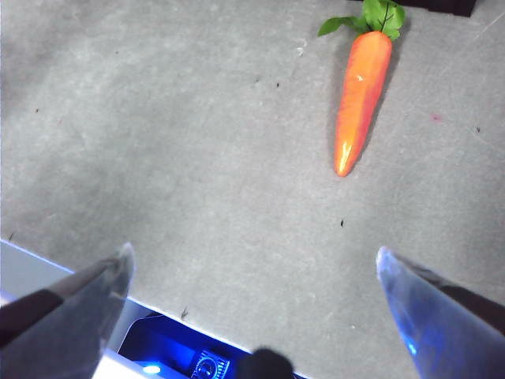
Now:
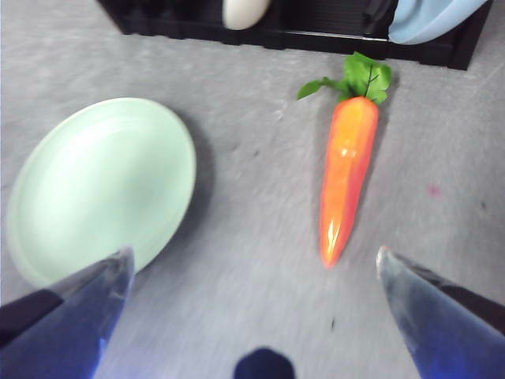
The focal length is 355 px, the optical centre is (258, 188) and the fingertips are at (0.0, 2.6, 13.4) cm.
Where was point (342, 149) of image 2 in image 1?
[358, 77]
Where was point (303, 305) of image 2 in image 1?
[316, 209]
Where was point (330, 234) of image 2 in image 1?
[343, 149]
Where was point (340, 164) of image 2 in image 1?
[355, 90]
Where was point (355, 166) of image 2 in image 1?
[369, 92]
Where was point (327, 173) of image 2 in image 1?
[344, 97]
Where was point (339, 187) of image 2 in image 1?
[354, 109]
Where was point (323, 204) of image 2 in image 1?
[339, 124]
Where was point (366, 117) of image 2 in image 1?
[381, 49]
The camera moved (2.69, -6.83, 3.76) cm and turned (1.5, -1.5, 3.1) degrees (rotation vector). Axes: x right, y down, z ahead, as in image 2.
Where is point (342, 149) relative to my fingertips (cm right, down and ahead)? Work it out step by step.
Same point in image 1: (358, 77)
Lens distortion: small
Without the rotation = (358, 77) rotated by (-1.5, 1.5, -3.1) degrees = (361, 81)
Disparity in y = 81 - 149 = -68 px
Pixels from centre = 81 - 188 = -107 px
Depth = (focal length × move down - pixels from centre × move ahead) / disparity = (355 × (-6.83) - (-107) × 3.76) / (-68) = (-2424.65 - (-402.32)) / (-68) = -2022.33 / (-68) = 29.7 cm
Right of the camera = (x - centre x) × depth / focal length = (342 - 258) × 29.7 / 355 = 7.0 cm
Down from the camera = (y - centre y) × depth / focal length = (149 - 188) × 29.7 / 355 = -3.3 cm
From the fingertips = (right, down, depth) - fingertips = (7.0, -3.3, 29.7) - (0.0, 2.6, 13.4) = (7.0, -5.9, 16.3) cm
Between the fingers? no
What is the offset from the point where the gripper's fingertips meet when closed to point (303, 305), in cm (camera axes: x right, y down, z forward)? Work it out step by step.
Same point in image 1: (316, 209)
Lens distortion: small
Without the rotation = (316, 209) rotated by (-1.5, 1.5, -3.1) degrees = (327, 215)
Disparity in y = 215 - 305 = -90 px
Pixels from centre = 215 - 188 = 27 px
Depth = (focal length × move down - pixels from centre × move ahead) / disparity = (355 × (-6.83) - 27 × 3.76) / (-90) = (-2424.65 - 101.52) / (-90) = -2526.17 / (-90) = 28.1 cm
Right of the camera = (x - centre x) × depth / focal length = (303 - 258) × 28.1 / 355 = 3.6 cm
Down from the camera = (y - centre y) × depth / focal length = (305 - 188) × 28.1 / 355 = 9.3 cm
From the fingertips = (right, down, depth) - fingertips = (3.6, 9.3, 28.1) - (0.0, 2.6, 13.4) = (3.6, 6.7, 14.7) cm
Between the fingers? no
